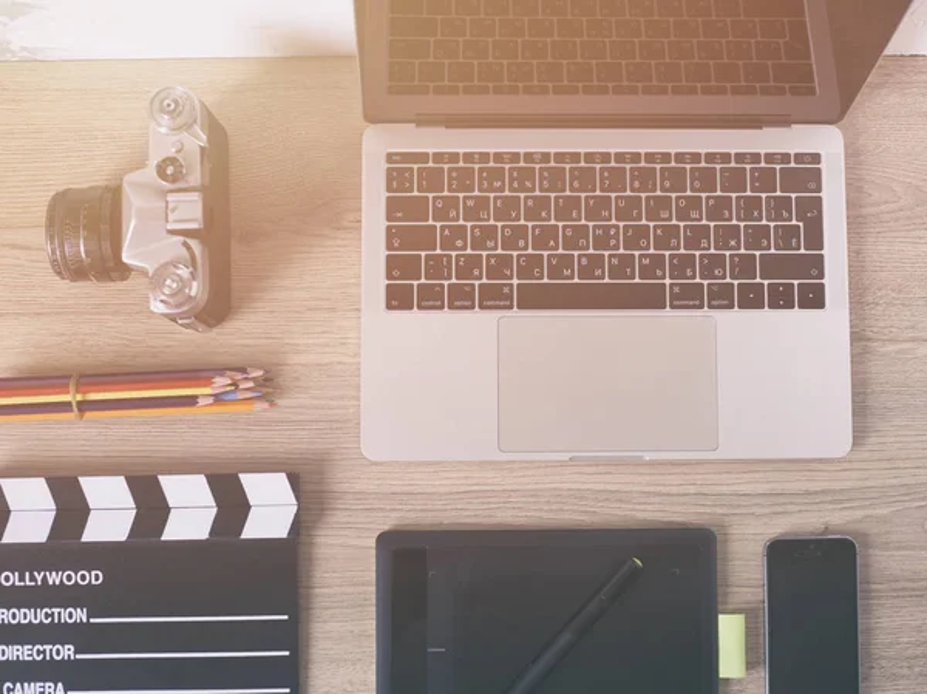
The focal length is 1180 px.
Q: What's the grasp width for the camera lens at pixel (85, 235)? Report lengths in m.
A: 0.056 meters
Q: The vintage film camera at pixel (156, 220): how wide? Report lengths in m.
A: 0.123 meters
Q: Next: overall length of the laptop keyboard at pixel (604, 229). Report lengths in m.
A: 0.268 meters
